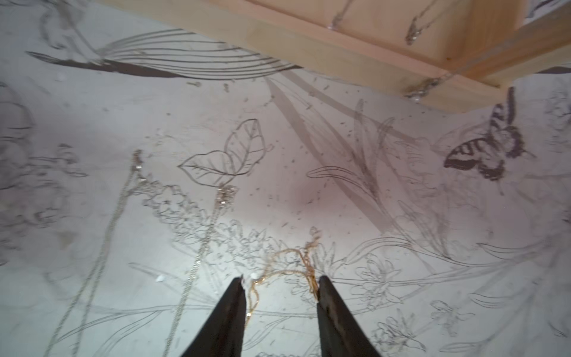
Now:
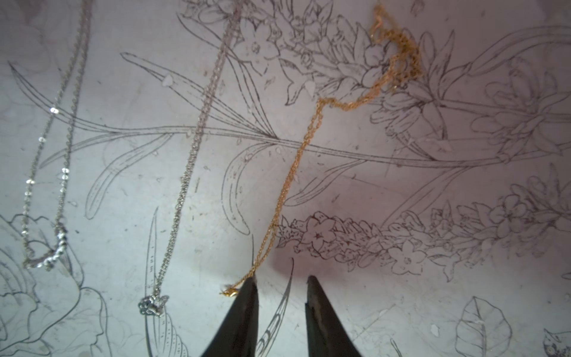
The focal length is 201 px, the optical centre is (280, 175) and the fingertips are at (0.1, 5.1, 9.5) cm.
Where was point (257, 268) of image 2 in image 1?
out of view
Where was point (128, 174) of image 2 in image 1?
[126, 340]
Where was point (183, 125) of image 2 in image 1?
[169, 305]
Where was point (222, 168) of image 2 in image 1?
[195, 330]
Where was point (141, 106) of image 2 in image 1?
[140, 294]
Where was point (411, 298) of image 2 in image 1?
out of view
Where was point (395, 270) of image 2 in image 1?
out of view
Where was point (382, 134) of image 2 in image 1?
[299, 300]
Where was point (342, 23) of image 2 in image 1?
[271, 240]
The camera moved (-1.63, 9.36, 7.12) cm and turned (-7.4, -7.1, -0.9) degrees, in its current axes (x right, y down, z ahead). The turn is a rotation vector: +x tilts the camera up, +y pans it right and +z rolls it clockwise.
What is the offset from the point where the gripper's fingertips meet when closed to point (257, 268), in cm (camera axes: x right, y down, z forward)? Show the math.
Same point in image 1: out of view, so can't triangulate
Estimated depth ~ 11.4 cm
Right of the camera ~ -1.3 cm
Down from the camera ~ 4.9 cm
Offset = (right, down, depth) - fingertips = (-1.3, 4.9, 11.4) - (0.1, 5.1, 9.5) = (-1.4, -0.2, 1.9) cm
Between the fingers? no
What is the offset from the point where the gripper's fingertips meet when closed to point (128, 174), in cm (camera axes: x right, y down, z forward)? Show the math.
Same point in image 1: (126, 340)
Lens distortion: small, but non-square pixels can throw off triangulation
Estimated depth ~ 10.6 cm
Right of the camera = (x - centre x) * depth / focal length = (128 - 280) * 10.6 / 201 = -8.0 cm
Down from the camera = (y - centre y) * depth / focal length = (174 - 175) * 10.6 / 201 = -0.1 cm
Offset = (right, down, depth) - fingertips = (-8.0, -0.1, 10.6) - (0.1, 5.1, 9.5) = (-8.1, -5.2, 1.1) cm
Between the fingers? no
